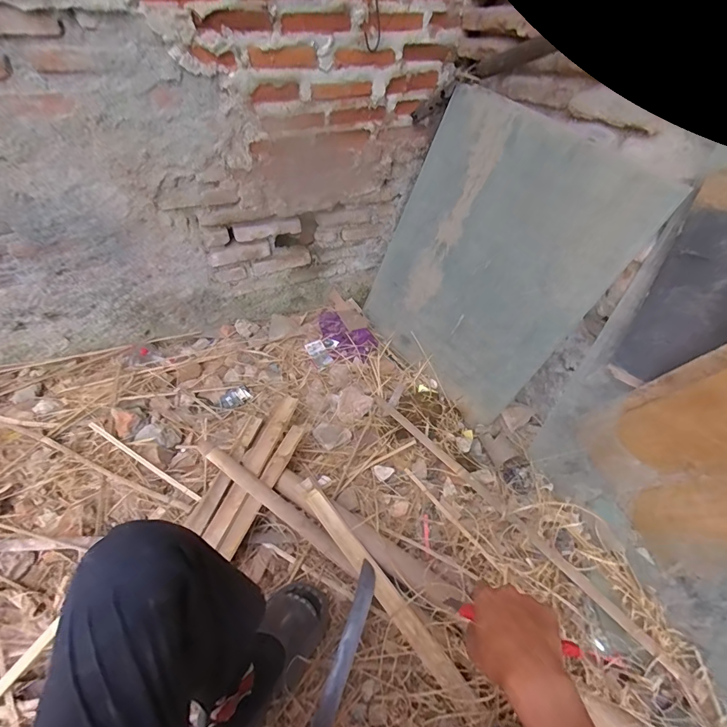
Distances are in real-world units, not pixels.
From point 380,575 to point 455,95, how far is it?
4.031 feet

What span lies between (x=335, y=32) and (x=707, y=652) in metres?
1.576

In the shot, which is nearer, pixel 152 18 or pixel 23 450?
pixel 152 18

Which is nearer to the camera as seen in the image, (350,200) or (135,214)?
(135,214)

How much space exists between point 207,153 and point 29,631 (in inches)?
44.72

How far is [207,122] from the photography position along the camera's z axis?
100.7cm

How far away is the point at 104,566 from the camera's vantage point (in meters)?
0.388

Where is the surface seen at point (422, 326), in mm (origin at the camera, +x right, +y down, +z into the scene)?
(192, -122, 1267)

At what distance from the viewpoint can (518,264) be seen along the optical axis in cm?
99.2

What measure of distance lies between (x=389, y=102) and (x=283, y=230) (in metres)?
0.497

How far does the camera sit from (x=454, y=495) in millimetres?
1001

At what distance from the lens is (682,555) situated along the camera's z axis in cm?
81.3

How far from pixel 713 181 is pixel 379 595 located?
3.260ft

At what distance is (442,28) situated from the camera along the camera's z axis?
1.055 m

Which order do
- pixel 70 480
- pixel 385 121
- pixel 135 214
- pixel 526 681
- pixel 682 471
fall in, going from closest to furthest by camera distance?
pixel 526 681
pixel 682 471
pixel 70 480
pixel 135 214
pixel 385 121

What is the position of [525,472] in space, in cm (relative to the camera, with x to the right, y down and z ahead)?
(42.1, 28.3, 100.5)

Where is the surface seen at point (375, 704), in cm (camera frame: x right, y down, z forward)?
(2.2, 62.9, 71.3)

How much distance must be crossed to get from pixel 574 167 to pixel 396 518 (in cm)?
91.9

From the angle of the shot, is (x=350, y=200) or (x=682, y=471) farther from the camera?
(x=350, y=200)

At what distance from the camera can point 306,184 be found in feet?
3.954

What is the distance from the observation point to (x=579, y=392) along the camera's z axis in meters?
1.015

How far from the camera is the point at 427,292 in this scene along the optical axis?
1.225 m

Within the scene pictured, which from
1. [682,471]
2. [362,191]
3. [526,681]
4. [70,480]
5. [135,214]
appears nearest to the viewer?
[526,681]
